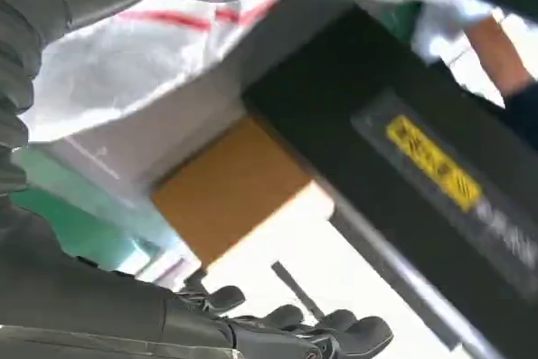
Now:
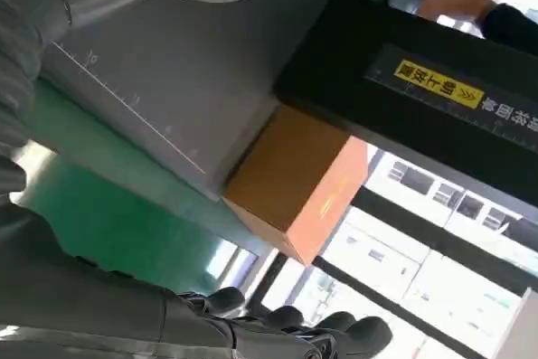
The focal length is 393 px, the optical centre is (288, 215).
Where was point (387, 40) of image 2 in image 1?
[390, 86]
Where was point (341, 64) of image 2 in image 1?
[328, 96]
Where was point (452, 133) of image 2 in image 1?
[428, 226]
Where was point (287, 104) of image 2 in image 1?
[253, 120]
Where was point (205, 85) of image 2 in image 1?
hidden
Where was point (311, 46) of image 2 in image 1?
[301, 62]
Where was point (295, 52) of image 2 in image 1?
[280, 62]
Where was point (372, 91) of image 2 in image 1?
[353, 142]
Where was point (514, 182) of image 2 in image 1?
[479, 310]
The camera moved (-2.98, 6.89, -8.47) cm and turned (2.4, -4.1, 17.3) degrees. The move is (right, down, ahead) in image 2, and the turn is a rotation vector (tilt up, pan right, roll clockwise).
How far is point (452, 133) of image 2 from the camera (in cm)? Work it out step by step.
Match in image 1: (428, 226)
Lens distortion: small
Corrected for the turn = (428, 226) rotated by (-2.4, 4.1, -17.3) degrees = (459, 195)
Disparity in y = 195 - 133 = 62 px
Pixels from centre = 195 - 215 = -20 px
Depth = (focal length * move down - pixels from centre * move ahead) / disparity = (393 * 6.89 - (-20) * (-8.47)) / 62 = (2707.77 - 169.4) / 62 = 2538.37 / 62 = 40.9 cm
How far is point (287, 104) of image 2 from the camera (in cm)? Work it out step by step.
Match in image 1: (253, 120)
Lens distortion: small
Corrected for the turn = (253, 120) rotated by (-2.4, 4.1, -17.3) degrees = (257, 148)
Disparity in y = 148 - 104 = 44 px
Pixels from centre = 148 - 215 = -67 px
Depth = (focal length * move down - pixels from centre * move ahead) / disparity = (393 * 6.89 - (-67) * (-8.47)) / 44 = (2707.77 - 567.49) / 44 = 2140.28 / 44 = 48.6 cm
